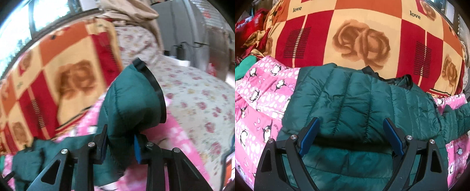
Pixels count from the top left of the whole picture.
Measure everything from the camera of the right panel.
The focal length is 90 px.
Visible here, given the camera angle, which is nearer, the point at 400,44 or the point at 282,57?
the point at 400,44

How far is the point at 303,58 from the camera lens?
0.944ft

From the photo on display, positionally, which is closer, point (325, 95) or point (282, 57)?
point (325, 95)

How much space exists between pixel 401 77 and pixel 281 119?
38.1cm

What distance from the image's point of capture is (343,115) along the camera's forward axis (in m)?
0.139

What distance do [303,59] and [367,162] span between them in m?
0.366

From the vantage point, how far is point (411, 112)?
0.562ft

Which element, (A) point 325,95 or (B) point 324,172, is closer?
(B) point 324,172

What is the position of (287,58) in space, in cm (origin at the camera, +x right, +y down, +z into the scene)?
(-27.0, -16.0, 28.6)

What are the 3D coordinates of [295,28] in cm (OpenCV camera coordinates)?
(-24.8, -29.9, 25.5)

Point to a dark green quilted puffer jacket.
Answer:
[352, 103]

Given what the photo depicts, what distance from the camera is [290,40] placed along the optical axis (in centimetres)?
26.7

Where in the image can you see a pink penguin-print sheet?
[257,105]

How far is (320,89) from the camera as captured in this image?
6.46 inches

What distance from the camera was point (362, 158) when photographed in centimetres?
11.6

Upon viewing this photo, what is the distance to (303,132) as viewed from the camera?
78 mm

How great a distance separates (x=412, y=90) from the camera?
24.5 centimetres

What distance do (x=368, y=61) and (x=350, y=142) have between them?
25.0 cm

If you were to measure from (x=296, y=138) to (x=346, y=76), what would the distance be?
0.160 metres
